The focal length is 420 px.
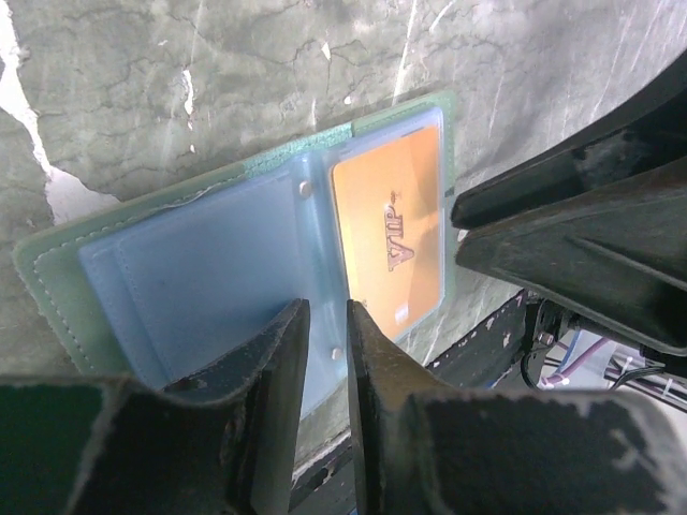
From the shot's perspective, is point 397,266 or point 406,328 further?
point 406,328

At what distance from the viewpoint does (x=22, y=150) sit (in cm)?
8.8

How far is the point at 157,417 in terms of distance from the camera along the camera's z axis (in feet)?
0.12

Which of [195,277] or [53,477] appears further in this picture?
[195,277]

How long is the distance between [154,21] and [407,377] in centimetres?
9.8

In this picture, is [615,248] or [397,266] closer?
[615,248]

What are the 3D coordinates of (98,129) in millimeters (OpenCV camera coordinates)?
(-56, -30, 96)

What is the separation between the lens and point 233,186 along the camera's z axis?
123mm

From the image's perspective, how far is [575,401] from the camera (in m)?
0.03

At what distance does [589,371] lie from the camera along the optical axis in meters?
0.56

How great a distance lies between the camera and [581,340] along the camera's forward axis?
0.45m

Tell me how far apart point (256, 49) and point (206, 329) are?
0.08 metres

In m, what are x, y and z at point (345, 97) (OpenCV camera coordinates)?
(0.001, -0.056, 0.143)

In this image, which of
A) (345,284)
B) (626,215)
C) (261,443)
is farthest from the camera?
(345,284)

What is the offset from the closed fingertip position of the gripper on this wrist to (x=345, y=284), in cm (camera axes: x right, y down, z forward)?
(0.0, -0.9, 1.2)

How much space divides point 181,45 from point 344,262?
0.09m

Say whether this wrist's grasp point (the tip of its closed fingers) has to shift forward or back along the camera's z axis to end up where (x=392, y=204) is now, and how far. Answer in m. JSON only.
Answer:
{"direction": "forward", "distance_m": 0.019}

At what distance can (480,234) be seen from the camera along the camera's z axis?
0.14 m

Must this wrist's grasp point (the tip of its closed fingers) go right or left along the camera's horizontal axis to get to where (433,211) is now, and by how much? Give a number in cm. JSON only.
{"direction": "right", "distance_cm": 4.0}

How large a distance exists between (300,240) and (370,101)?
2.25 inches

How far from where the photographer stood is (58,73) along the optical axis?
8.8 centimetres

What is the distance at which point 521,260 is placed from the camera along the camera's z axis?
145 millimetres

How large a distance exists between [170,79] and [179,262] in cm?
4.7

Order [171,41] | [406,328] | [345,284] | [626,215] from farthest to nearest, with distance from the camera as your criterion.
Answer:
[406,328]
[345,284]
[626,215]
[171,41]

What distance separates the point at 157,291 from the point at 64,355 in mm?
27

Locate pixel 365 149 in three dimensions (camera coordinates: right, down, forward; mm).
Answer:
(8, -40, 152)

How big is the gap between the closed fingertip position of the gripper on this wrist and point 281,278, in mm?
26
